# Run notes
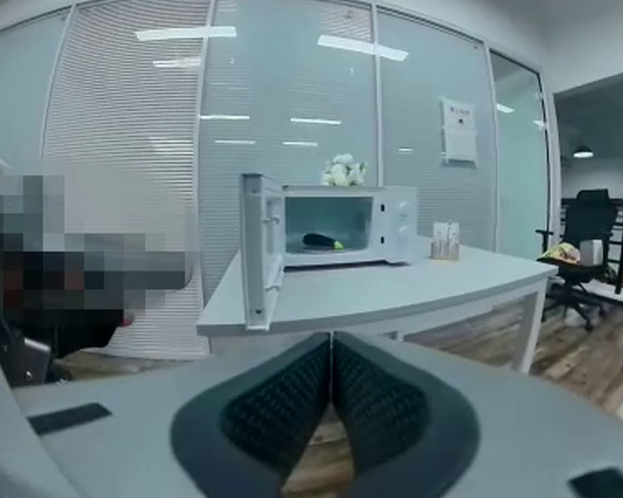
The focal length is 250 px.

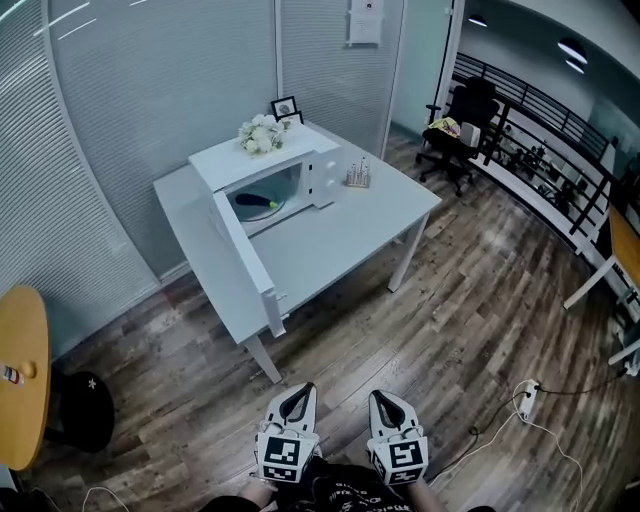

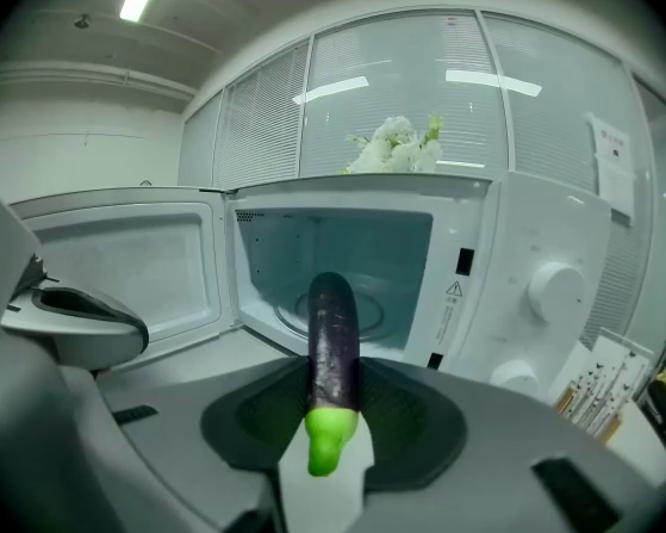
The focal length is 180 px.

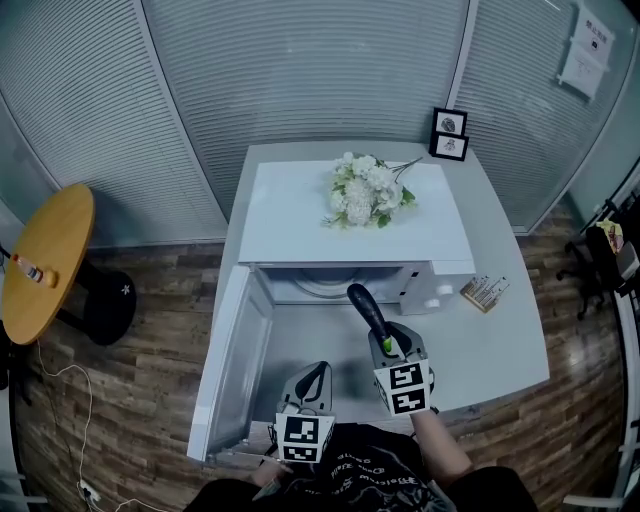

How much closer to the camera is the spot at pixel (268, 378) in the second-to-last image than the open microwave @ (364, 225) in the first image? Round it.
0.8 m
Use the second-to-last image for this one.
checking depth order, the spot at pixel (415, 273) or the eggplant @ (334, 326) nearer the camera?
The eggplant @ (334, 326)
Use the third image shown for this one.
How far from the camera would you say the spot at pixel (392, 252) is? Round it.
Approximately 0.4 m
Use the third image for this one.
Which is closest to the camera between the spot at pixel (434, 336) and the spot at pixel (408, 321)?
The spot at pixel (434, 336)
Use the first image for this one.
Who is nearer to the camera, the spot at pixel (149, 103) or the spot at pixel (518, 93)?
The spot at pixel (149, 103)
